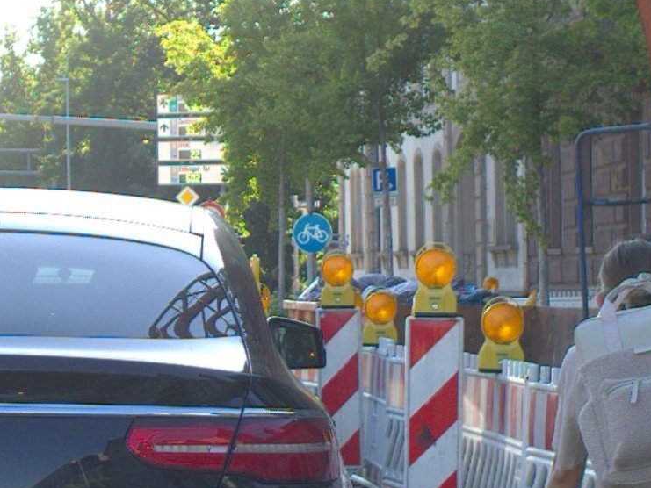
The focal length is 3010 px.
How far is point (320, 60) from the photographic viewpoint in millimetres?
44061

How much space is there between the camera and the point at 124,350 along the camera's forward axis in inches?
283

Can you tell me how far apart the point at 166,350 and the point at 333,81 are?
36.7 m

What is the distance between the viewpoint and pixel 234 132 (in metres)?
60.2

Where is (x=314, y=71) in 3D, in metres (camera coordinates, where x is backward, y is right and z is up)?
(-44.11, -0.17, 2.51)

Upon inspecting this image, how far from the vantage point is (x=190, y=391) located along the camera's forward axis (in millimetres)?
7078

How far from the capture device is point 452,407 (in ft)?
50.5

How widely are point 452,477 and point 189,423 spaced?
27.6 feet

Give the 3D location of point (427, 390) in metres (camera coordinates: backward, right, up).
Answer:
(-17.54, 0.59, -0.84)

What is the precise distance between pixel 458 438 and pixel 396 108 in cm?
2855

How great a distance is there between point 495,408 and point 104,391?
338 inches

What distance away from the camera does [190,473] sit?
23.2ft

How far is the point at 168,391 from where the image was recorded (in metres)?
7.12

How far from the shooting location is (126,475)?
6939 mm

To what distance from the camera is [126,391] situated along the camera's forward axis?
23.2 feet

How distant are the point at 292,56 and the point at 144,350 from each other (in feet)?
152

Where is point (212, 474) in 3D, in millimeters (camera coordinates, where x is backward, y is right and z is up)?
(-7064, -267, -538)
